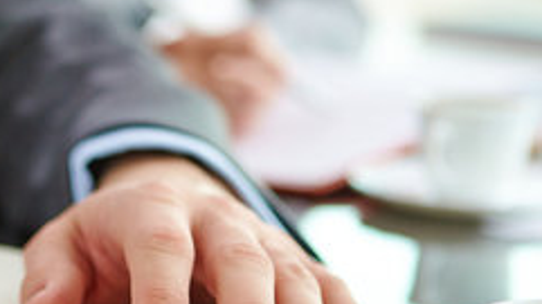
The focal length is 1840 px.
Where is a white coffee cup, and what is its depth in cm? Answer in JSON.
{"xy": [477, 147], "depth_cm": 111.9}
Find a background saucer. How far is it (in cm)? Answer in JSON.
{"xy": [426, 201], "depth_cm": 109.5}
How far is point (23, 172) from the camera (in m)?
1.101
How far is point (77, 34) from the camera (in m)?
1.159
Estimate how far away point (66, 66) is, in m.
1.126
